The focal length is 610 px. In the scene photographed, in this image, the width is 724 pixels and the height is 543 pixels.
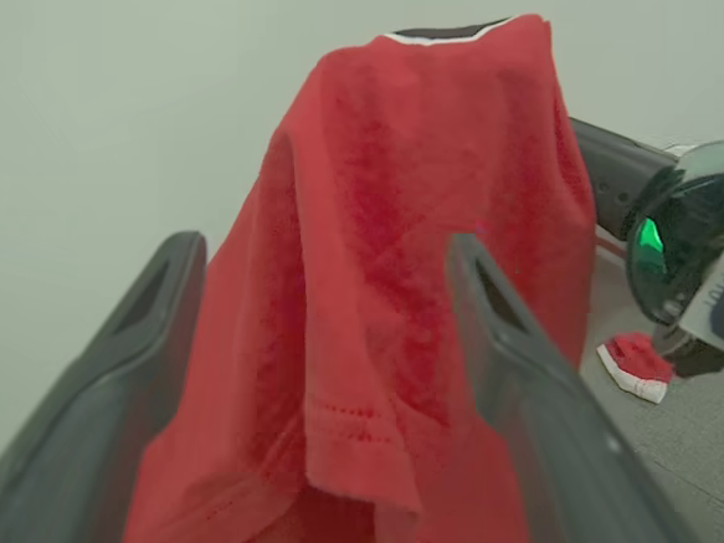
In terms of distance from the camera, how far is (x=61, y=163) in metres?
0.568

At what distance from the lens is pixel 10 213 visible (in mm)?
556

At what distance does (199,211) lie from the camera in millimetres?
669

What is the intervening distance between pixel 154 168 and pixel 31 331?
8.30 inches

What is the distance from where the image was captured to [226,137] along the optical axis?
0.659 meters

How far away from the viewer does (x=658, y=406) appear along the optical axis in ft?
1.687

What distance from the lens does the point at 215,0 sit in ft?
1.966

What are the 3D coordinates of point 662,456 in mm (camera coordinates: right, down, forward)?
(229, 141, 484)

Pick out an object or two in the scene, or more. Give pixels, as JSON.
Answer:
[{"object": "hanging garment", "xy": [416, 254]}]

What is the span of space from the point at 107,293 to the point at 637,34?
900mm

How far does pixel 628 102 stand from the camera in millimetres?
1023

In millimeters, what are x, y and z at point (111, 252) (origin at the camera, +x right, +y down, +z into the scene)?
(-266, -19, 628)

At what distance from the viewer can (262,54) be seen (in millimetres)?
650
